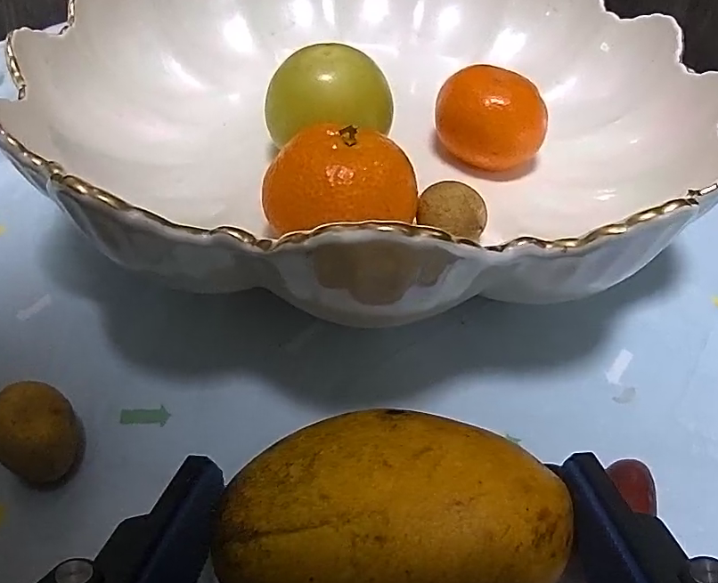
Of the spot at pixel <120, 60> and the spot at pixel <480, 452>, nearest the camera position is the spot at pixel <480, 452>.
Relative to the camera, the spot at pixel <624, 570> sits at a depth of 7.3 cm.
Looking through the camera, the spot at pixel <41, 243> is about 18.8 cm away.
